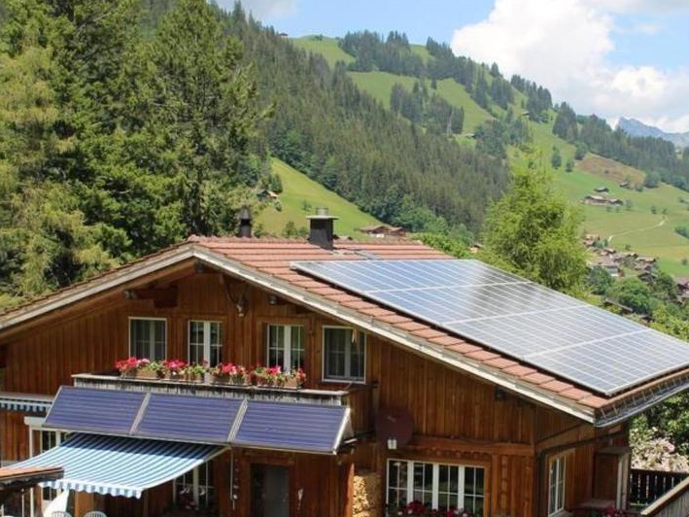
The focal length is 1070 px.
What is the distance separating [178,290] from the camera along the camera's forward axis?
2355 centimetres

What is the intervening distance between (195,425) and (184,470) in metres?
1.24

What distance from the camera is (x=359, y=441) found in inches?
807

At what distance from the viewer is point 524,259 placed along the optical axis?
53854 millimetres

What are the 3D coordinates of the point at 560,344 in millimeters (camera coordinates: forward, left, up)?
(21962, -4493, -1790)

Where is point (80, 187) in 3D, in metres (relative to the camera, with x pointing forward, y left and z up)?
(43.28, 10.50, 2.83)

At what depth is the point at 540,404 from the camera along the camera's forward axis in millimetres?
18684

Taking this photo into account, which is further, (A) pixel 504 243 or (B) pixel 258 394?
(A) pixel 504 243

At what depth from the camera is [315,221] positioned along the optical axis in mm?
27158

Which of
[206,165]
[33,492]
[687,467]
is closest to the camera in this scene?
[33,492]

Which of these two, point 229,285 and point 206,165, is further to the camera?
point 206,165

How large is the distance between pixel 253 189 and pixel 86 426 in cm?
3583

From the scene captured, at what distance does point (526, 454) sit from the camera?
1987 centimetres

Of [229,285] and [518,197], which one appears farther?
[518,197]

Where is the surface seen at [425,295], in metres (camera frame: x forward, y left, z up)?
(23.17, -1.76, -0.82)

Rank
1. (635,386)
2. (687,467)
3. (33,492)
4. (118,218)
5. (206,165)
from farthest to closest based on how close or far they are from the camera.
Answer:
(206,165)
(118,218)
(687,467)
(33,492)
(635,386)

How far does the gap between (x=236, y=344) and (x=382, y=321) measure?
4.22 meters

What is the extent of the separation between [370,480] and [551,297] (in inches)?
393

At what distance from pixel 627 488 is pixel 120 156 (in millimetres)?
28608

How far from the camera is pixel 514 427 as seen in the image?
65.8ft

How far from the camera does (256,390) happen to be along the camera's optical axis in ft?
68.9

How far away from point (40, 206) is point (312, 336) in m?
23.0

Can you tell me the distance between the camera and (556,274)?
53299 mm
